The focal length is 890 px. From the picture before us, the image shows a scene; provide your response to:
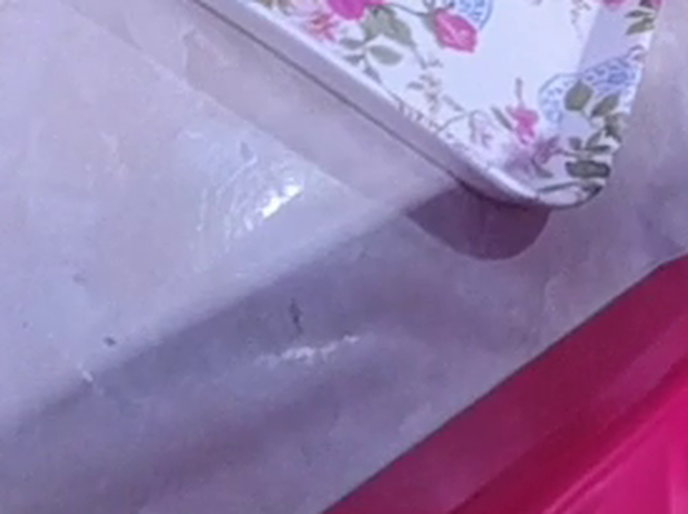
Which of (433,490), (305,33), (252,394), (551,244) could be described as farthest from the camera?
(551,244)

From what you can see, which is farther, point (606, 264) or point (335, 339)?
point (606, 264)

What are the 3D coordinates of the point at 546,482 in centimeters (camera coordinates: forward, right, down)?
(11.1, 2.6, 2.9)

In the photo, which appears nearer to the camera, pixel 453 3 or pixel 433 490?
pixel 433 490

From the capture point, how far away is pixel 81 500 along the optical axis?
0.469ft

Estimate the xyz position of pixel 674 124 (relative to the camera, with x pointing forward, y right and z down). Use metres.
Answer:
(0.250, 0.096, -0.041)

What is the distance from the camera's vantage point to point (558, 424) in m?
0.13

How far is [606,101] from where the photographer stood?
0.22 meters

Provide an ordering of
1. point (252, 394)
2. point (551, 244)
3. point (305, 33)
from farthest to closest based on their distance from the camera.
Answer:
1. point (551, 244)
2. point (305, 33)
3. point (252, 394)

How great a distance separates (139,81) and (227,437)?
0.07 metres

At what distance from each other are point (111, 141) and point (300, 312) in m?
0.05

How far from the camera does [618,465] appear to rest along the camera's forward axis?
0.370ft

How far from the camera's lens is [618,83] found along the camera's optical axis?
0.719ft

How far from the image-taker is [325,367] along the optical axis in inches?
6.78

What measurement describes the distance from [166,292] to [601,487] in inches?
3.46

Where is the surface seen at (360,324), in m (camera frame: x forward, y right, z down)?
(0.179, 0.003, 0.014)

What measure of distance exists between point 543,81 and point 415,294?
74mm

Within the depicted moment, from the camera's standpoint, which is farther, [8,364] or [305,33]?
[305,33]

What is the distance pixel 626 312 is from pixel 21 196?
12.8 cm

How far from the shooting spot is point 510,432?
13.9cm

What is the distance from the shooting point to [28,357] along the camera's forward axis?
14.7 cm

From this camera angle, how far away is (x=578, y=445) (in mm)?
116

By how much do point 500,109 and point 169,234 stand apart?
3.55 inches
